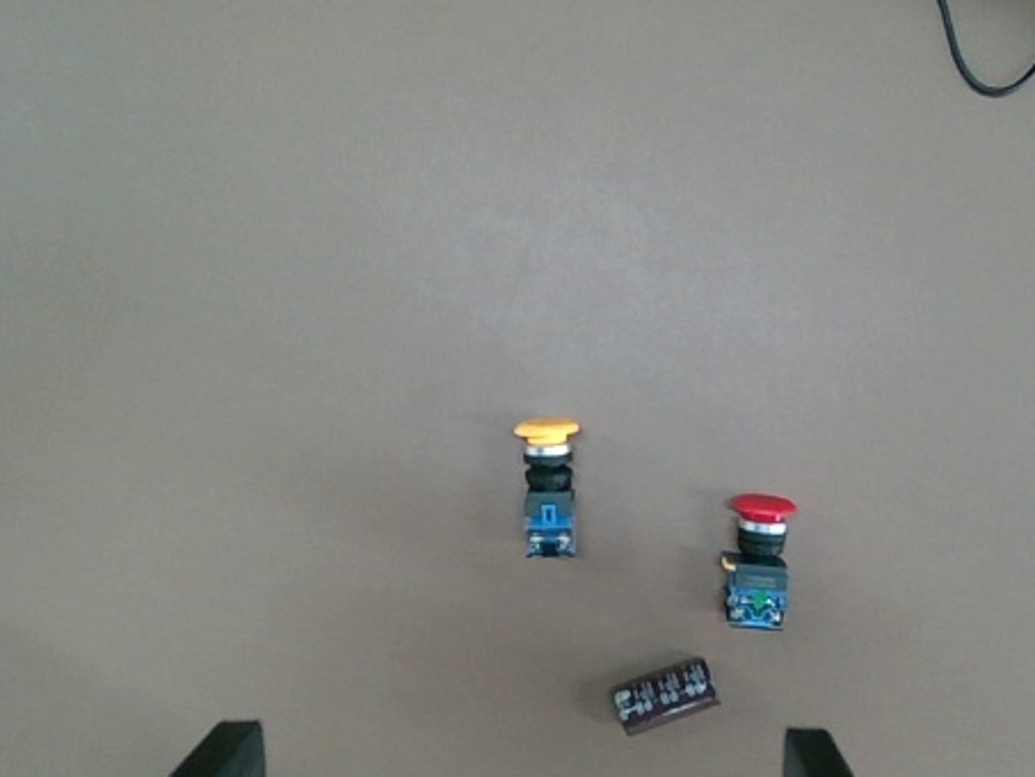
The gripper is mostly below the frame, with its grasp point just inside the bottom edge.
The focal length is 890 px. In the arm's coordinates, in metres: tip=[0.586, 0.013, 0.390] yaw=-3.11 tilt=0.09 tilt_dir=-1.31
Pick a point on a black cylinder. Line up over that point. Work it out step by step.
Black cylinder: at (668, 691)
Spot straight below the gripper: (580, 505)
Error right in the image ≈ 0.051 m
Error up in the image ≈ -0.112 m
Image right, in the arm's axes = (cos(yaw), sin(yaw)) = (cos(-3.11), sin(-3.11)) = (-1.000, -0.032)
Image up, in the arm's axes = (-sin(yaw), cos(yaw)) = (0.032, -1.000)
Move = error right × image right + error up × image up = 0.051 × (-1.000, -0.032) + (-0.112) × (0.032, -1.000) = (-0.055, 0.110) m
Goal = tip + move = (0.586, 0.013) + (-0.055, 0.110) = (0.531, 0.123) m
Length of the move = √((-0.055)² + 0.110²) = 0.123 m
Lined up already (within 0.02 m)? 0.123 ≥ 0.02, so no
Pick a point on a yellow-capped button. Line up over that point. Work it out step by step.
Yellow-capped button: at (549, 487)
Spot straight below the gripper: (580, 505)
Error right in the image ≈ -0.018 m
Error up in the image ≈ 0.014 m
Image right, in the arm's axes = (cos(yaw), sin(yaw)) = (cos(-3.11), sin(-3.11)) = (-1.000, -0.032)
Image up, in the arm's axes = (-sin(yaw), cos(yaw)) = (0.032, -1.000)
Move = error right × image right + error up × image up = -0.018 × (-1.000, -0.032) + 0.014 × (0.032, -1.000) = (0.018, -0.013) m
Goal = tip + move = (0.586, 0.013) + (0.018, -0.013) = (0.604, 0.000) m
Length of the move = √(0.018² + (-0.013)²) = 0.022 m
Lined up already (within 0.02 m)? 0.022 ≥ 0.02, so no
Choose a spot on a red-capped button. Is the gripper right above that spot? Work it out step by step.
Red-capped button: at (757, 558)
Spot straight below the gripper: (580, 505)
Error right in the image ≈ 0.107 m
Error up in the image ≈ -0.031 m
Image right, in the arm's axes = (cos(yaw), sin(yaw)) = (cos(-3.11), sin(-3.11)) = (-1.000, -0.032)
Image up, in the arm's axes = (-sin(yaw), cos(yaw)) = (0.032, -1.000)
Move = error right × image right + error up × image up = 0.107 × (-1.000, -0.032) + (-0.031) × (0.032, -1.000) = (-0.108, 0.028) m
Goal = tip + move = (0.586, 0.013) + (-0.108, 0.028) = (0.478, 0.041) m
Length of the move = √((-0.108)² + 0.028²) = 0.112 m
Lined up (within 0.02 m)? 0.112 ≥ 0.02, so no
